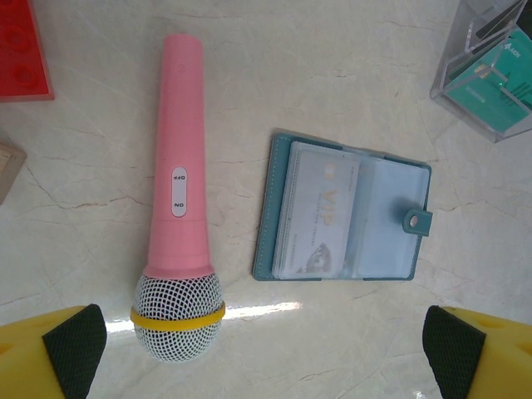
Query: Is the teal box seen at 492,95 to the right of the parallel jaws?
Result: yes
Query: Pick the white VIP card as your reference: is the teal box seen at 492,95 to the left or to the right in the frame?
Result: right
Query: To get to the teal box seen at 492,95, does the white VIP card need to travel up or down in the frame?
Result: up
Query: If the gripper were moved 10 centimeters forward, would its fingertips pass beyond the teal box seen at 492,95?
Result: no
